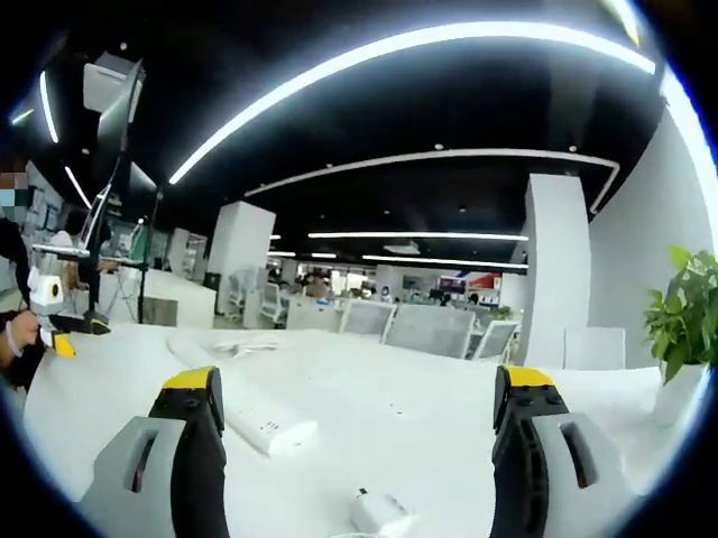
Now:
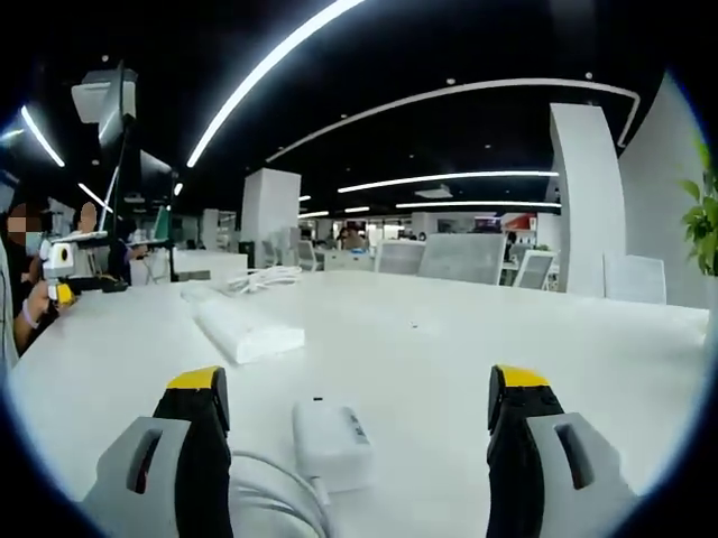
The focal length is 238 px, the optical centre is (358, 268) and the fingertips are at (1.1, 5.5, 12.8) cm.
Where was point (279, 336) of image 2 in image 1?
[297, 430]
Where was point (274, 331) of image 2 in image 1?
[296, 429]
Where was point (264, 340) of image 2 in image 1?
[290, 437]
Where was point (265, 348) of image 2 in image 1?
[287, 441]
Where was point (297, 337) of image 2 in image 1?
[311, 429]
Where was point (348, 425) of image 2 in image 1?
[392, 506]
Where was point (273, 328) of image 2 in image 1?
[292, 424]
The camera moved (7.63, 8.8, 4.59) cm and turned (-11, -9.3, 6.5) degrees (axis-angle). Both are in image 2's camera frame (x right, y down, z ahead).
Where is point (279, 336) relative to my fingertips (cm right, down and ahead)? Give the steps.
Same point in image 1: (297, 430)
Lens distortion: large, but it has little effect on this depth
With the camera's turn undone = (297, 430) rotated by (11, 9.3, -6.5) degrees = (355, 371)
Parallax in x = 355 - 279 = 76 px
Pixels from centre = 355 - 358 = -3 px
Depth = (focal length * move right - pixels from centre * move ahead) / parallax = (238 * 7.63 - (-3) * 4.59) / 76 = (1815.94 - (-13.77)) / 76 = 1829.71 / 76 = 24.1 cm
Right of the camera: about -8.5 cm
Down from the camera: about 7.5 cm
From the fingertips = (right, down, depth) - fingertips = (-8.5, 7.5, 24.1) - (1.1, 5.5, 12.8) = (-9.6, 2.0, 11.3) cm
Is that point where the fingertips would close? no
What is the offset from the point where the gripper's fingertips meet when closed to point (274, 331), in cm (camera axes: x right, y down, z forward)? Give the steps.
Same point in image 1: (296, 429)
Lens distortion: large, but it has little effect on this depth
With the camera's turn undone = (296, 429) rotated by (11, 9.3, -6.5) degrees = (354, 370)
Parallax in x = 354 - 274 = 80 px
Pixels from centre = 354 - 358 = -4 px
Depth = (focal length * move right - pixels from centre * move ahead) / parallax = (238 * 7.63 - (-4) * 4.59) / 80 = (1815.94 - (-18.36)) / 80 = 1834.3 / 80 = 22.9 cm
Right of the camera: about -8.7 cm
Down from the camera: about 6.6 cm
From the fingertips = (right, down, depth) - fingertips = (-8.7, 6.6, 22.9) - (1.1, 5.5, 12.8) = (-9.8, 1.1, 10.1) cm
Is that point where the fingertips would close? no
